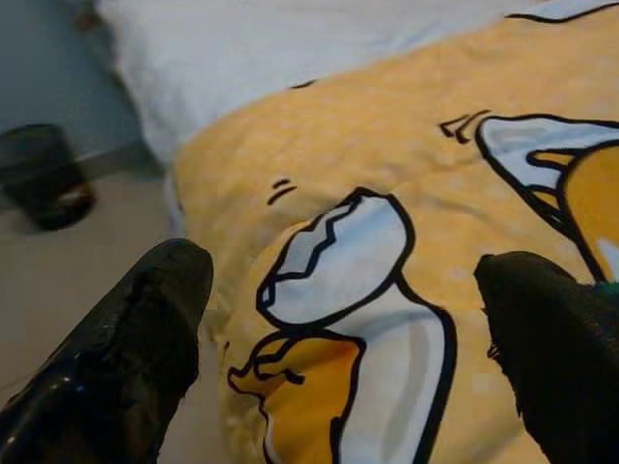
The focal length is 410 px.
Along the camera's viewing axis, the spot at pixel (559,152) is 10 in out.
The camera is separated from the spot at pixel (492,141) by 11 in.
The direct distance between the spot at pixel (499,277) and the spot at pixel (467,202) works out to 7 in.
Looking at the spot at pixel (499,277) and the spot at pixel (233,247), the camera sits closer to the spot at pixel (499,277).
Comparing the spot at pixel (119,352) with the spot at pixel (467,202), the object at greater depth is the spot at pixel (467,202).
